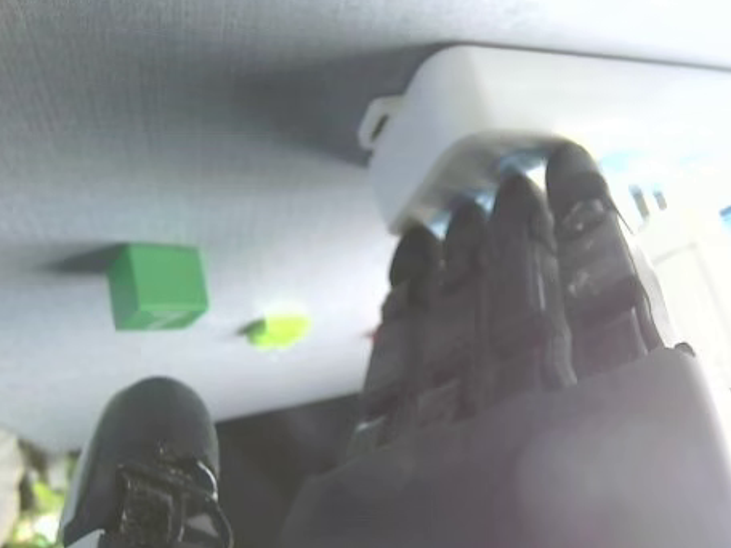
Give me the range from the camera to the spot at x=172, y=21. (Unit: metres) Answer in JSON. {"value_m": 0.14}
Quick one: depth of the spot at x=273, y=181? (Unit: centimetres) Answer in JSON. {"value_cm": 22}
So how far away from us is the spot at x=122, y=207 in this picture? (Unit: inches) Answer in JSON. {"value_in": 8}
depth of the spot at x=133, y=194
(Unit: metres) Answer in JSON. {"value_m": 0.21}
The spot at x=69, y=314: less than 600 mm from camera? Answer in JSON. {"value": true}
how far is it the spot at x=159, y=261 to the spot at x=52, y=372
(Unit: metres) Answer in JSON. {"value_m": 0.22}
